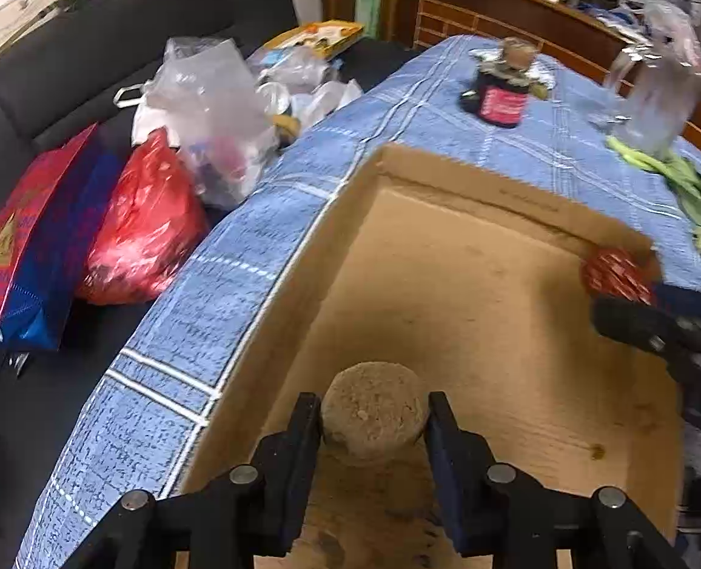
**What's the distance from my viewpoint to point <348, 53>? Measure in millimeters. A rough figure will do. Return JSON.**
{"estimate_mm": 926}

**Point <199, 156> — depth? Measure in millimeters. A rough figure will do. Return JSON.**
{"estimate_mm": 575}

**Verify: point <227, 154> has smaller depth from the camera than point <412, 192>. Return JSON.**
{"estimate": false}

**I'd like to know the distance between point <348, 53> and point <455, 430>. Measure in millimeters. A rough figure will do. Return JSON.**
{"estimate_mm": 1095}

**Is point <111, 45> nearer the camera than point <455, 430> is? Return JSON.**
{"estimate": false}

